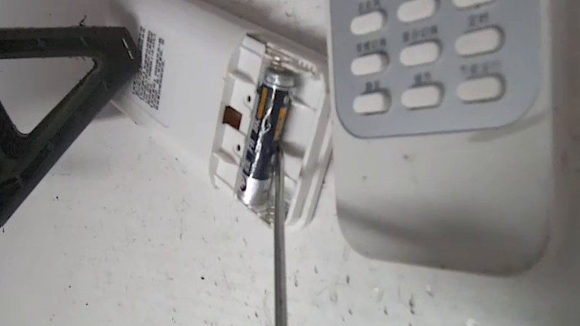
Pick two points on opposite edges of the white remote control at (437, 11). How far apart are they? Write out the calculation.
True size ≈ 5.4 cm
Opposite edges: (330, 14), (559, 9)
Apparent size = √((559 − 330)² + (14 − 9)²) = 229 px
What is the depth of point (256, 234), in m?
0.18
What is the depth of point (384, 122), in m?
0.12
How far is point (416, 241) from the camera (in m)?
0.12
